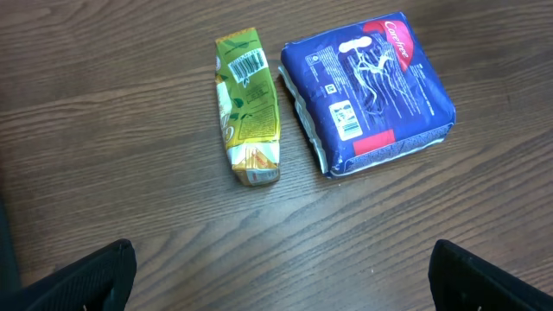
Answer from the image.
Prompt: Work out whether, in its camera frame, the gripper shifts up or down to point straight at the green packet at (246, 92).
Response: Up

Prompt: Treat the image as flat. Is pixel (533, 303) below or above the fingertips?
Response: Below

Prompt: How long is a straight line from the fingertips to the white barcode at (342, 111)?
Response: Around 16.8 cm

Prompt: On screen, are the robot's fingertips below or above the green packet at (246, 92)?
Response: Below

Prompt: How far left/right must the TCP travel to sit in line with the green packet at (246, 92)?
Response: Left by 2.6 cm

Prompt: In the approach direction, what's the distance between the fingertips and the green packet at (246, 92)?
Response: Around 16.9 cm

